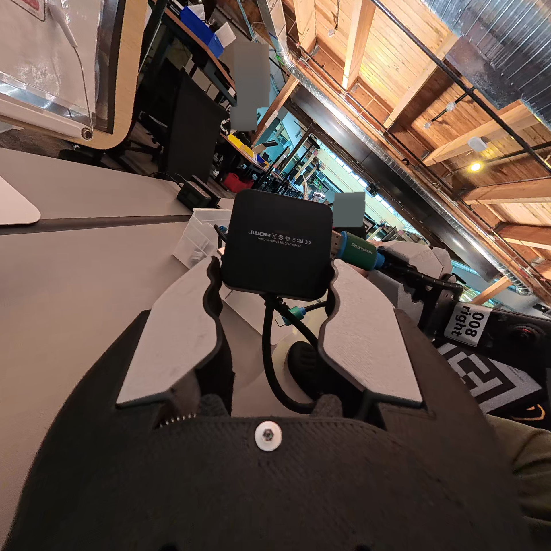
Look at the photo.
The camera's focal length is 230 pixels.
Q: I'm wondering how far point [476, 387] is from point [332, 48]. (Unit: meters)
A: Somewhere around 6.795 m.
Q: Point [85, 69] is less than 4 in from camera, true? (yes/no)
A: no
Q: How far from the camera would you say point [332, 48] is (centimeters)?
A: Estimated at 498.7 cm.
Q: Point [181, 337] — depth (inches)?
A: Approximately 3.1 in.
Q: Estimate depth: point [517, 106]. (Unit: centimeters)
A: Point [517, 106] sits about 275.4 cm away.
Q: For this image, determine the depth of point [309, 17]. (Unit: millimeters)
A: It's 4403 mm away.
